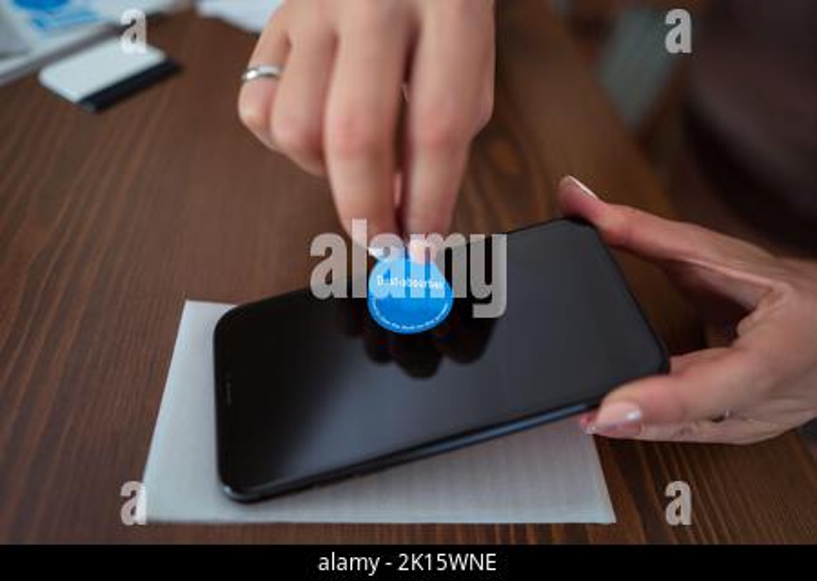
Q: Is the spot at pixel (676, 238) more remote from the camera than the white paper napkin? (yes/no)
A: yes
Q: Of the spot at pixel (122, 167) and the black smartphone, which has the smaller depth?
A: the black smartphone
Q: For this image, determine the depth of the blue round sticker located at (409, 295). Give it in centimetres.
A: 34 cm
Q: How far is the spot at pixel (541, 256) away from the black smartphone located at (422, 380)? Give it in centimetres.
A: 7 cm
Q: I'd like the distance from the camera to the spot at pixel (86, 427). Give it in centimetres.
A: 31 cm
